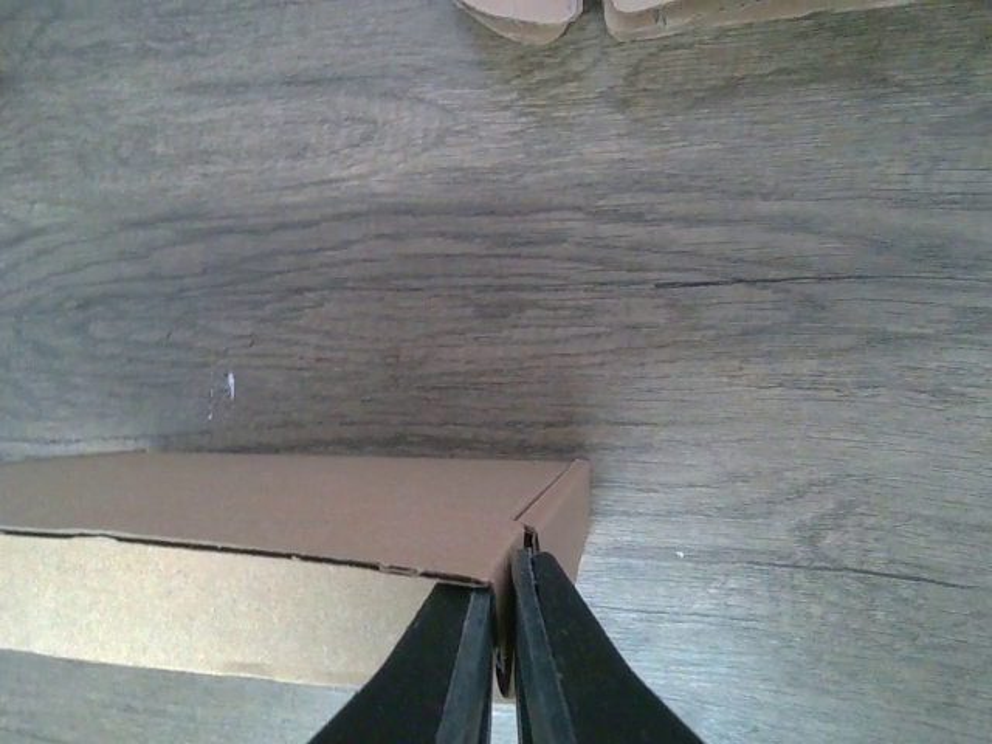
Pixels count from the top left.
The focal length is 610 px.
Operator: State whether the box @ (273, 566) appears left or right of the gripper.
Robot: Going by the photo, left.
